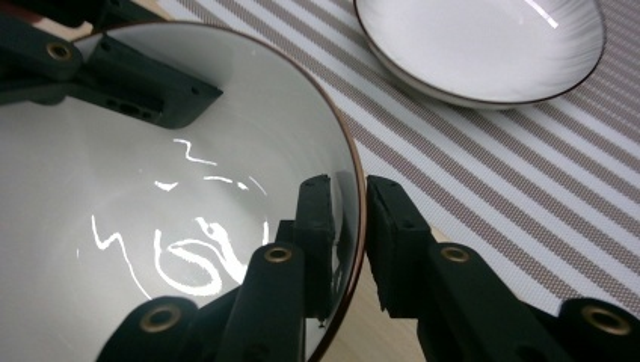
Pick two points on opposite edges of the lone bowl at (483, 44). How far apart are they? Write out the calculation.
True size ≈ 15.6 cm
Opposite edges: (375, 55), (603, 55)
Size in the image = 603 - 375 = 228 px
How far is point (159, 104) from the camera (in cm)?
11.2
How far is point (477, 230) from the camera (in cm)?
20.6
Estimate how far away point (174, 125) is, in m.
0.126
